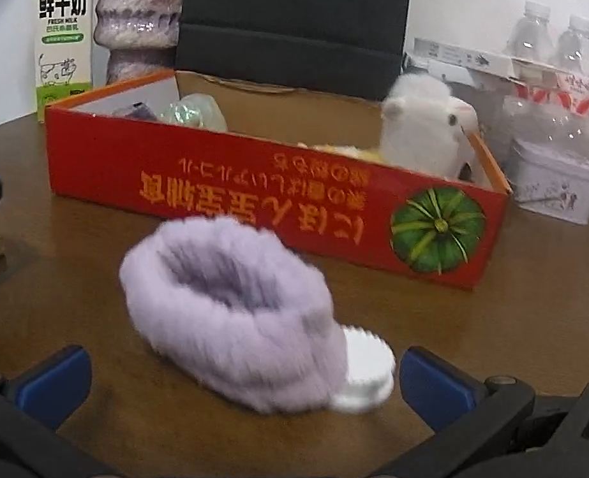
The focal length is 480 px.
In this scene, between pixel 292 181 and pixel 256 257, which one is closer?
pixel 256 257

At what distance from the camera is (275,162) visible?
11.17 inches

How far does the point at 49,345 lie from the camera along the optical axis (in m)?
0.196

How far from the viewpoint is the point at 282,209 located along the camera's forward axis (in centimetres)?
29.7

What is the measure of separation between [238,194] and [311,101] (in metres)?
0.223

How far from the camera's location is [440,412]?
10.7 cm

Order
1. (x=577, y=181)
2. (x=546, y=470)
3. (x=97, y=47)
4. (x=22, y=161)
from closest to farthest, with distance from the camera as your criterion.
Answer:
(x=546, y=470), (x=22, y=161), (x=577, y=181), (x=97, y=47)

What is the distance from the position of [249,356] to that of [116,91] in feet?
1.074

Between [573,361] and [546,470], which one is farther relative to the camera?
[573,361]

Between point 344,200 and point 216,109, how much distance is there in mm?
220

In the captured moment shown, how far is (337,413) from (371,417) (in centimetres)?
1.5

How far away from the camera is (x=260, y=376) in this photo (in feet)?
0.509

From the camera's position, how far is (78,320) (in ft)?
0.706

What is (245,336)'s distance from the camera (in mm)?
154

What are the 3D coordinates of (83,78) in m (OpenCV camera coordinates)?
(-0.251, -0.196, 0.509)

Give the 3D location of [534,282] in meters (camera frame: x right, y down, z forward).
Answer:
(0.178, 0.031, 0.319)

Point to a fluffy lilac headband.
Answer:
(233,308)

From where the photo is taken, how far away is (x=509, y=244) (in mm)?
372
